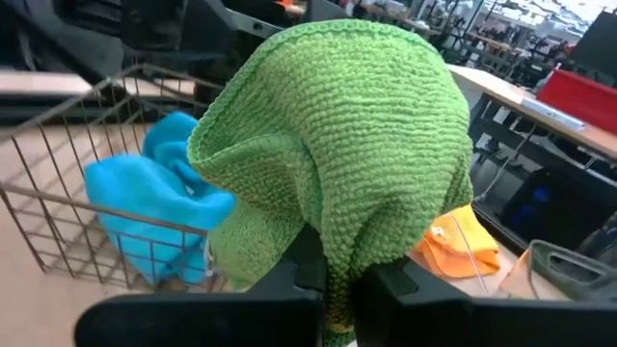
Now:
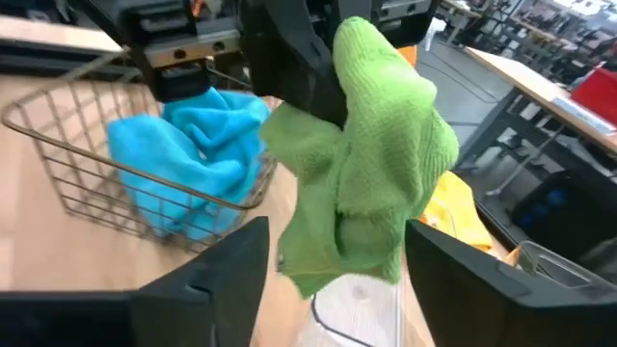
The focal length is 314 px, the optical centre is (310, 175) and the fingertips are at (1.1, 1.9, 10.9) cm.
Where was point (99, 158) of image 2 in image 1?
[78, 202]
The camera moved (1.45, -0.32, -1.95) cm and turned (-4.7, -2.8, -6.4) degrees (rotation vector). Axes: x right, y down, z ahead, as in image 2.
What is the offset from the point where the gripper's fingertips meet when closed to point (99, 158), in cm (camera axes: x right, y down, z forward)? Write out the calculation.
Match in image 1: (78, 202)
Lens distortion: small
With the camera's turn undone = (78, 202) rotated by (4.7, 2.8, 6.4) degrees = (101, 151)
Disparity in y = 151 - 158 = -7 px, too small to triangulate
Depth ≈ 24.3 cm
Right of the camera ≈ -16.6 cm
Down from the camera ≈ -1.3 cm
From the fingertips = (right, down, depth) - fingertips = (-16.6, -1.3, 24.3) - (1.1, 1.9, 10.9) = (-17.7, -3.2, 13.4) cm
Between the fingers? no
